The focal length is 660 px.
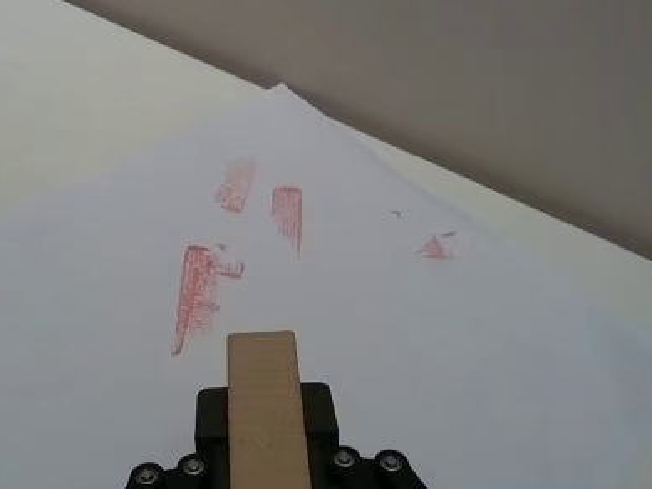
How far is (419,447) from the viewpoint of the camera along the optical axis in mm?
232

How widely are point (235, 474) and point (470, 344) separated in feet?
0.47

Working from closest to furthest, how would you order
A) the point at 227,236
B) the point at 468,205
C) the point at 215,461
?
the point at 215,461 → the point at 227,236 → the point at 468,205

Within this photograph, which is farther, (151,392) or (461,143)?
(461,143)

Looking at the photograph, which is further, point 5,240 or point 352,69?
point 352,69

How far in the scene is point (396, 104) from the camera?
12.74 inches

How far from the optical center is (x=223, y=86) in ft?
1.08

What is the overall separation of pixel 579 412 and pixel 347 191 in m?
0.13

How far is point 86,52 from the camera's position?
0.32 metres

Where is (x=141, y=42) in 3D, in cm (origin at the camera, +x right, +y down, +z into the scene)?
(-9.7, -10.6, 33.6)

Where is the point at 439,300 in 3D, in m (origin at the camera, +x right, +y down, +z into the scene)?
(0.045, 0.023, 0.273)

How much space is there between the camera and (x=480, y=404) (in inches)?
9.77

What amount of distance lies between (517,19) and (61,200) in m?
0.20

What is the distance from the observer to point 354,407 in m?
0.23

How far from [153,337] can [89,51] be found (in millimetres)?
170

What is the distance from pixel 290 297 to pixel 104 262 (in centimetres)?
7.3

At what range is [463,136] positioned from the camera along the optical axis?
32.1cm

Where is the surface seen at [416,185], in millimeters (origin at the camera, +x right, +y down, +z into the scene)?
(41, -28, 313)

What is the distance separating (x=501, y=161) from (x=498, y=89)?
36 millimetres

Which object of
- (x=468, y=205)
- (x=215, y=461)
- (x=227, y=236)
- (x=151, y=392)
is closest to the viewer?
(x=215, y=461)

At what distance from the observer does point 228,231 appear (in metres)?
0.27

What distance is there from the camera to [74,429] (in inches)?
7.99

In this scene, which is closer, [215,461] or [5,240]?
[215,461]
